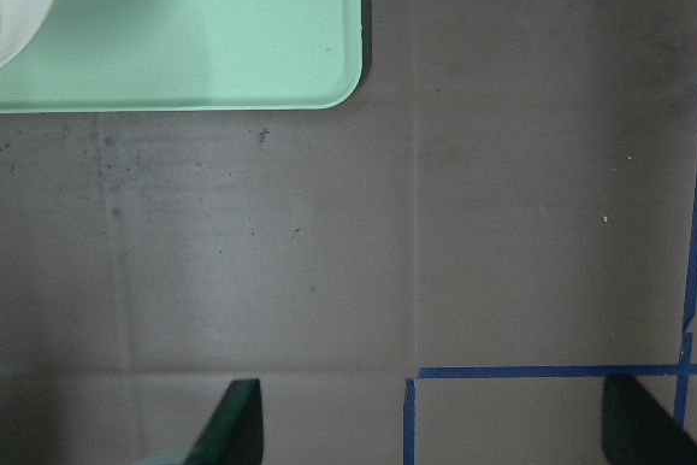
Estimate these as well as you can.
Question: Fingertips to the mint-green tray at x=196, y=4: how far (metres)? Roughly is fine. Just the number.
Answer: 0.37

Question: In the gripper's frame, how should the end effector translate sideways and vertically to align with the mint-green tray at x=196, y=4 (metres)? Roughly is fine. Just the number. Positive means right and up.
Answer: [-0.16, 0.17]

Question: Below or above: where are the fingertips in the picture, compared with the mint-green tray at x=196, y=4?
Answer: below

